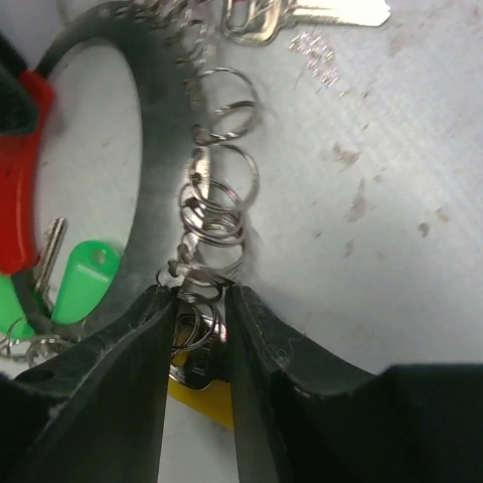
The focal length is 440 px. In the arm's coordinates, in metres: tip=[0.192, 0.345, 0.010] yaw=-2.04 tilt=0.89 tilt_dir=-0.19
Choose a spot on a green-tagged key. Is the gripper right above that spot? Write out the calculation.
Green-tagged key: pixel (93, 259)
Where the gripper would land: (198, 294)
Error right in the image ≈ -0.043 m
Error up in the image ≈ 0.010 m
Image right, in the arm's axes = (cos(yaw), sin(yaw)) = (cos(-2.04), sin(-2.04)) = (-0.452, -0.892)
Image up, in the arm's axes = (-sin(yaw), cos(yaw)) = (0.892, -0.452)
Move = error right × image right + error up × image up = -0.043 × (-0.452, -0.892) + 0.010 × (0.892, -0.452) = (0.028, 0.034) m
New position = tip + move = (0.192, 0.345) + (0.028, 0.034) = (0.220, 0.379) m
Length of the move = √(0.028² + 0.034²) = 0.044 m
Lined up (within 0.02 m)? 0.044 ≥ 0.02, so no
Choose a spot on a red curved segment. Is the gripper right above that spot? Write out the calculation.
Red curved segment: pixel (16, 160)
Where the gripper would land: (198, 294)
Error right in the image ≈ -0.078 m
Error up in the image ≈ 0.049 m
Image right, in the arm's axes = (cos(yaw), sin(yaw)) = (cos(-2.04), sin(-2.04)) = (-0.452, -0.892)
Image up, in the arm's axes = (-sin(yaw), cos(yaw)) = (0.892, -0.452)
Move = error right × image right + error up × image up = -0.078 × (-0.452, -0.892) + 0.049 × (0.892, -0.452) = (0.079, 0.047) m
New position = tip + move = (0.192, 0.345) + (0.079, 0.047) = (0.271, 0.392) m
Length of the move = √(0.079² + 0.047²) = 0.092 m
Lined up (within 0.02 m)? 0.092 ≥ 0.02, so no
